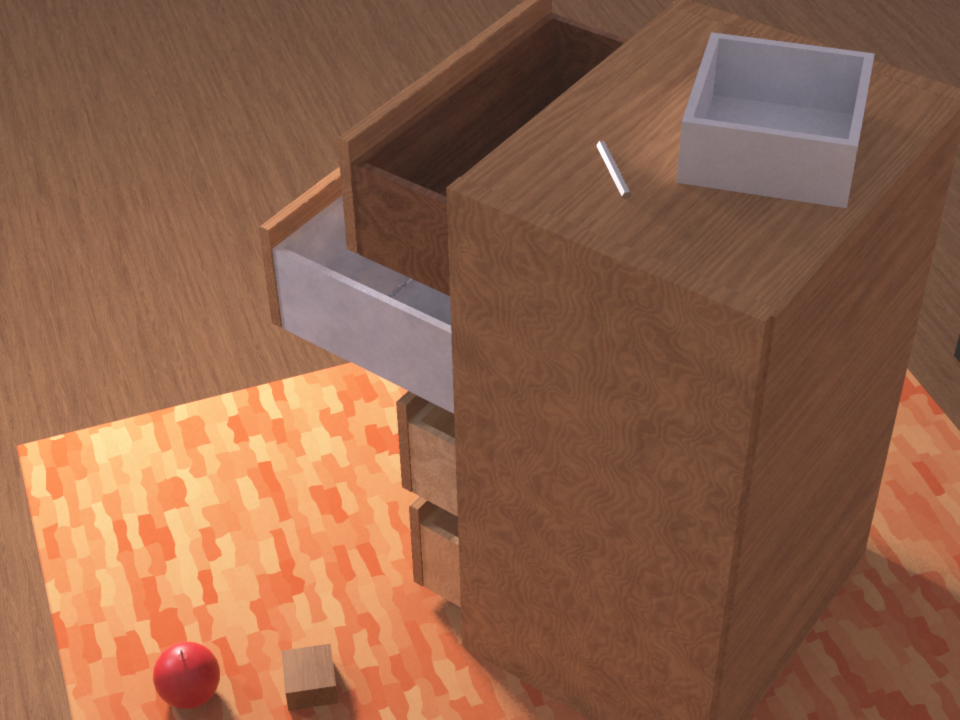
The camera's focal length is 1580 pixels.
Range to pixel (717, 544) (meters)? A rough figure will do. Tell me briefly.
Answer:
1.3 meters from the camera.
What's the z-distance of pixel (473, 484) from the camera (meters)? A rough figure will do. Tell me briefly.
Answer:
It's roughly 1.5 meters from the lens.
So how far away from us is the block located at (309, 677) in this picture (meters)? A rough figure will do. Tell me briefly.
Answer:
It's 1.6 meters away.
